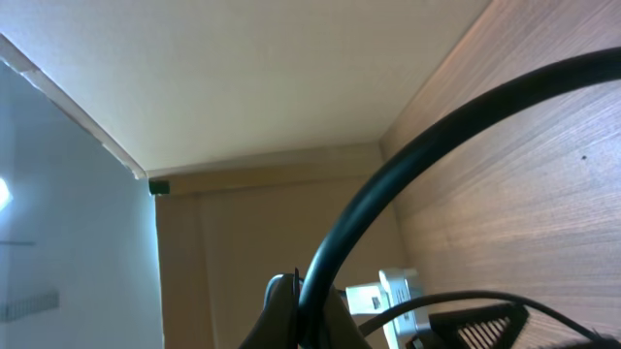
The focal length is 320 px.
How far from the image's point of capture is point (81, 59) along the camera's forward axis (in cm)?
49.8

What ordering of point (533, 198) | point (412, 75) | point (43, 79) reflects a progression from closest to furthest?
point (533, 198)
point (43, 79)
point (412, 75)

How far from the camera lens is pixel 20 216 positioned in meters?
2.101

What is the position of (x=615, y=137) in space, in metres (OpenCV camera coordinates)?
(0.360, -0.043, 0.365)

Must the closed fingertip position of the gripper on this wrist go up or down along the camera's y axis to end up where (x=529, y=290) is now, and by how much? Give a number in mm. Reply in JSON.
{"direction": "down", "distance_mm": 159}

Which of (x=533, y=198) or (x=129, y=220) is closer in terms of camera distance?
(x=533, y=198)

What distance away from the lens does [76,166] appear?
7.315 ft

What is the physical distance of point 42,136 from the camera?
2245mm

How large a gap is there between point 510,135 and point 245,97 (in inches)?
20.20

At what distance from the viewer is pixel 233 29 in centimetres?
49.5

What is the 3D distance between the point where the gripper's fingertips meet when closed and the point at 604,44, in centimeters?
47.7

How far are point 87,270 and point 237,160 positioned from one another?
1767 mm

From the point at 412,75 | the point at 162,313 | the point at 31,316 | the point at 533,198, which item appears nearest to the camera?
the point at 533,198

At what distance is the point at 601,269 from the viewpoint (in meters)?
0.400

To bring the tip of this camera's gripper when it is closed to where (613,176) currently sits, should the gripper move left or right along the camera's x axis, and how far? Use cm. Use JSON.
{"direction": "right", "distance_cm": 36.6}

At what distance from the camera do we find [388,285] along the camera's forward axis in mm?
227

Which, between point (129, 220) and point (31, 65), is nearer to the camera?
point (31, 65)

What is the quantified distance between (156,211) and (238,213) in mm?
247

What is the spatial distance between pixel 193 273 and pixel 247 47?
0.681m

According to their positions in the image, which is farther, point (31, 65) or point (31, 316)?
point (31, 316)

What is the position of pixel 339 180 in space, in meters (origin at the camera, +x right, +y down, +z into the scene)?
(0.104, 0.023, 1.034)

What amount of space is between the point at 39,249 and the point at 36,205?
0.306m

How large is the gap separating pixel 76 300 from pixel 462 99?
8.164ft

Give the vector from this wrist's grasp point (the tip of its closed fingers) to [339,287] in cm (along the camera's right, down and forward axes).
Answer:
(9.6, 31.1, 85.8)

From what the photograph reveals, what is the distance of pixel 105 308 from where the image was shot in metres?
2.026

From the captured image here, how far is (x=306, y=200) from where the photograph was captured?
1008 millimetres

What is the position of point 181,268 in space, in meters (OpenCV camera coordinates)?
(-0.370, 0.279, 0.925)
